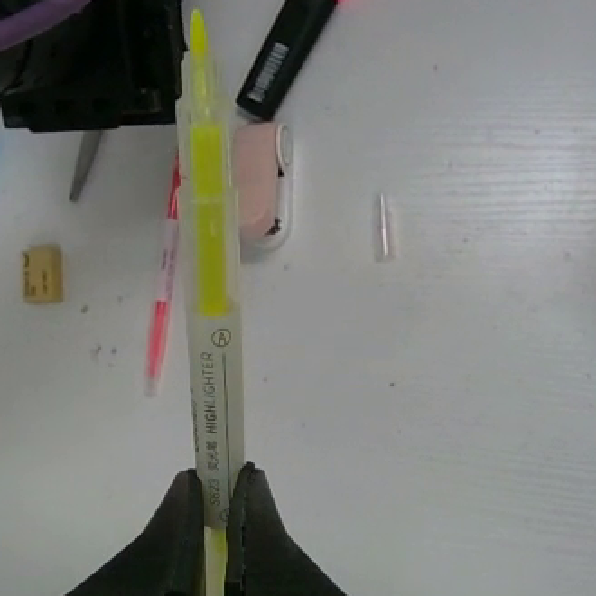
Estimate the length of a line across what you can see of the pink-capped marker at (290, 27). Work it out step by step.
Physical size ≈ 2.4 cm
Edge pixels: (276, 19), (314, 41)
Size in the image = √((314 − 276)² + (41 − 19)²) = 44 px
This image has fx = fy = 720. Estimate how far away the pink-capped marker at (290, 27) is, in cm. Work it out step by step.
Depth = focal length × physical size / size in the image = 720 × 2.4 / 44 = 39.3 cm
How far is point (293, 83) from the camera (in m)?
0.402
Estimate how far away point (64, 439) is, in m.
0.444
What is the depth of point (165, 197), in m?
0.425
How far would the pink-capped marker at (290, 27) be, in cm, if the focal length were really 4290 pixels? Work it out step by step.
Depth = focal length × physical size / size in the image = 4290 × 2.4 / 44 = 234.0 cm
